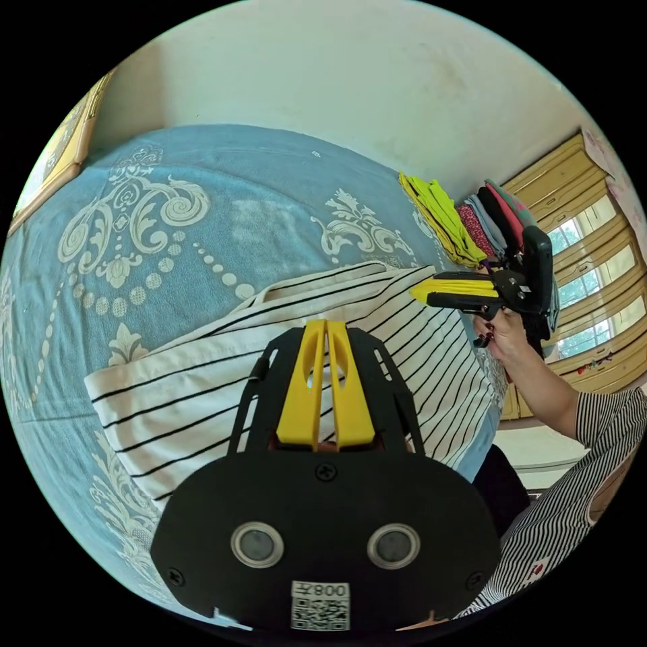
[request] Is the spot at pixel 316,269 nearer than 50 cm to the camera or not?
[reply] Yes.
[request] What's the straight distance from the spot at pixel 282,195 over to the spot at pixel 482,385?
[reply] 83.5 cm.
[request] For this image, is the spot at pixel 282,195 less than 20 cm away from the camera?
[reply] No.
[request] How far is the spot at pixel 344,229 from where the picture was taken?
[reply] 46.3 cm.
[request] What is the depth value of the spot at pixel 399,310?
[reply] 42.5 cm.
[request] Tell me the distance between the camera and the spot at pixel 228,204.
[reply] 32.4 cm.
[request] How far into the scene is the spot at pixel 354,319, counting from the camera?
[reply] 35.5 cm.
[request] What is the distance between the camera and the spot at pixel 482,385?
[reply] 49.5 cm.
